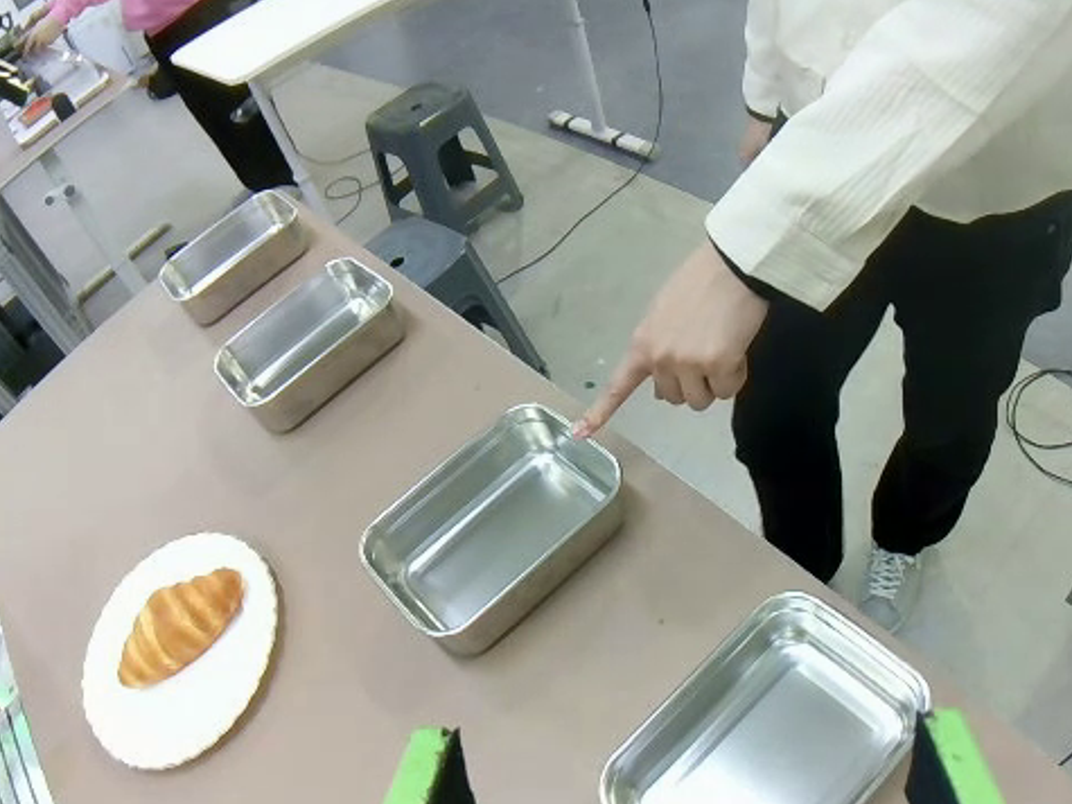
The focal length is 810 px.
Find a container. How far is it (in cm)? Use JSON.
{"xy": [497, 527], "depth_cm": 63.2}
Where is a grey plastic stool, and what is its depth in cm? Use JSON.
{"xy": [416, 127], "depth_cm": 197.2}
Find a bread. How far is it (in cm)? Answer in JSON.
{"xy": [181, 622], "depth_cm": 59.3}
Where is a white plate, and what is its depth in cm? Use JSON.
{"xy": [156, 726], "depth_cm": 57.7}
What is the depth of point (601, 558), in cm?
60.3
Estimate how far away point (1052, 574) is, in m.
1.46
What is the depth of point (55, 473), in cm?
79.0
